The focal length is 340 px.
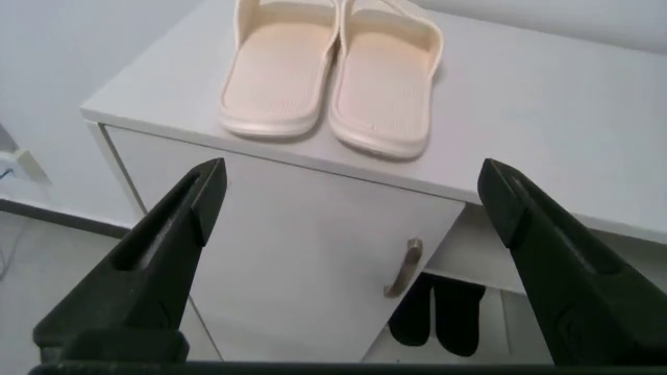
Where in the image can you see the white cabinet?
(542,84)

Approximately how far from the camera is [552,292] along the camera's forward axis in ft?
0.279

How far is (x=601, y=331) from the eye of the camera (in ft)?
0.226

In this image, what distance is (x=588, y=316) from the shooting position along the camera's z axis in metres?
0.073

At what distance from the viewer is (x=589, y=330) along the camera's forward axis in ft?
0.237
